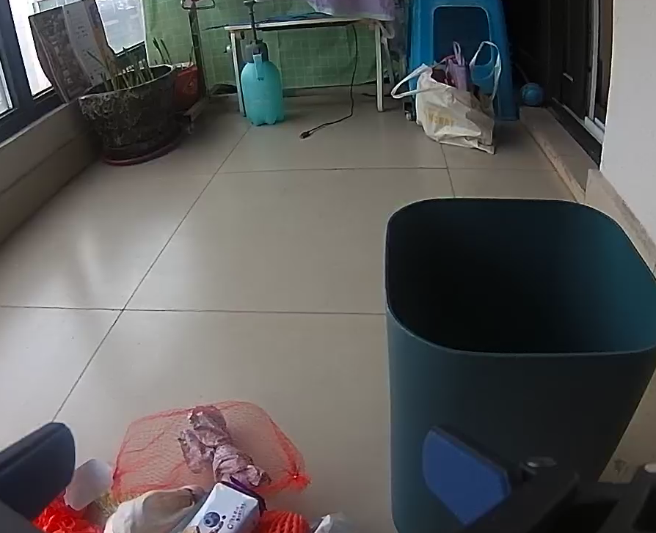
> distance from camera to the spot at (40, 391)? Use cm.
I'd estimate 70.1 centimeters.
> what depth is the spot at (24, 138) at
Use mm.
It's 1232 millimeters away.
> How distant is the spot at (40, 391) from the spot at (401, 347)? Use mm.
They're about 604 millimeters apart.
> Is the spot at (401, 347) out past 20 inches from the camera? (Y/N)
N.
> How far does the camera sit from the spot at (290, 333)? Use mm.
Maybe 793 millimeters.
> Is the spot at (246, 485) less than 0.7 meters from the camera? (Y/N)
Y.
